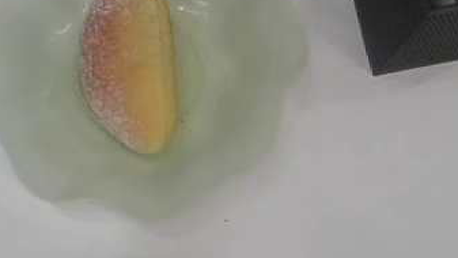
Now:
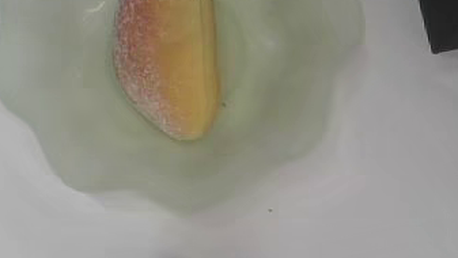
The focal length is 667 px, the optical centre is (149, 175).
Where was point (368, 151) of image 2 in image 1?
[316, 164]
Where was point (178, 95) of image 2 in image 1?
[139, 110]
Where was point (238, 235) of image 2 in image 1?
[196, 243]
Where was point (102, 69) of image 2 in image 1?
[68, 88]
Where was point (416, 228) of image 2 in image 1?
[360, 236]
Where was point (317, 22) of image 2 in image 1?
[267, 45]
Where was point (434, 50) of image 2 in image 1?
[374, 73]
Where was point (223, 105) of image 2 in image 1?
[182, 121]
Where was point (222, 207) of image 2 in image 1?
[181, 216]
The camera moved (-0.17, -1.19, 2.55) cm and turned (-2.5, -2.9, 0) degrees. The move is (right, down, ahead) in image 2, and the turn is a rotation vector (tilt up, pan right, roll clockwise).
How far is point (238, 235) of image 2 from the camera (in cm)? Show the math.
In image 1: (196, 243)
Lens distortion: small
Without the rotation = (196, 243) rotated by (2.5, 2.9, 0) degrees = (230, 214)
Parallax in y = 214 − 235 = -21 px
Pixels from centre = 214 − 175 = 39 px
Depth = (focal length × move down − pixels from centre × move ahead) ÷ parallax = (667 × (-1.19) − 39 × 2.55) ÷ (-21) = (-793.73 − 99.45) ÷ (-21) = -893.18 ÷ (-21) = 42.5 cm
